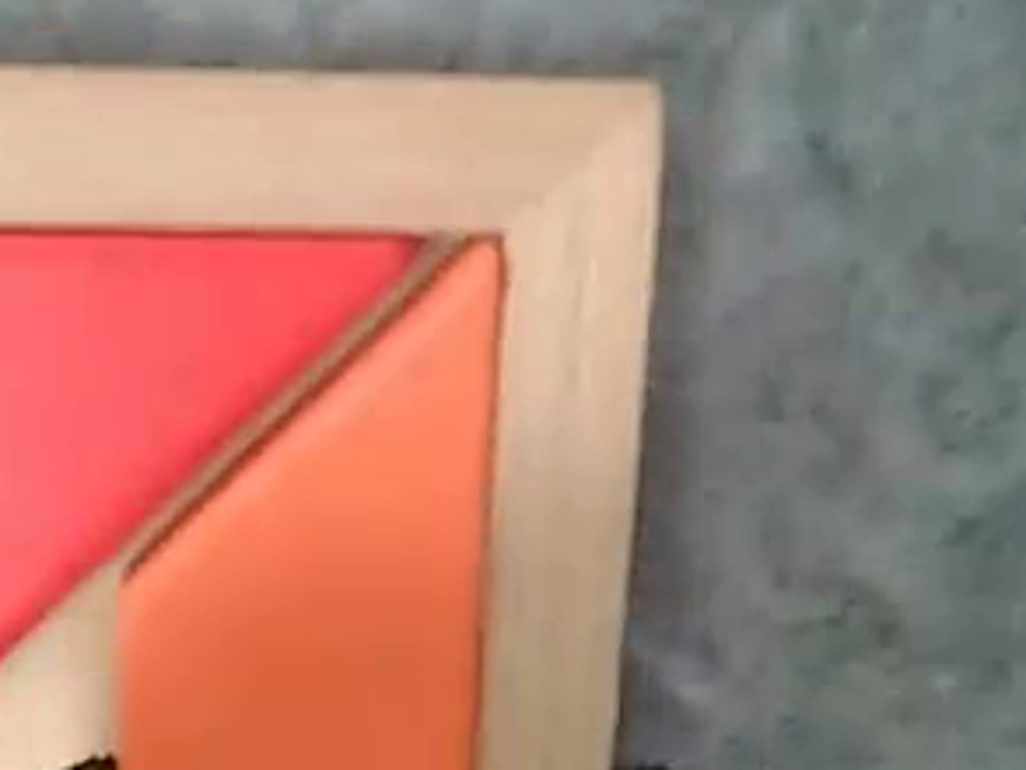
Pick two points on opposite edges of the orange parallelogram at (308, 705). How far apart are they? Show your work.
Physical size ≈ 2.5 cm
Endpoints: (122, 696), (479, 715)
Size in pixels = sqrt((479 - 122)^2 + (715 - 696)^2) = 358 px
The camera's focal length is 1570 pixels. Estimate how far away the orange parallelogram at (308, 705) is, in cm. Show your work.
Depth = focal length * physical size / size in pixels = 1570 * 2.5 / 358 = 11.0 cm
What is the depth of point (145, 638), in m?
0.110
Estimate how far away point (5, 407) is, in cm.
10.6
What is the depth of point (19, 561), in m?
0.109
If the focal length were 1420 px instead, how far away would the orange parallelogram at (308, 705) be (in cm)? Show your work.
Depth = focal length * physical size / size in pixels = 1420 * 2.5 / 358 = 9.9 cm
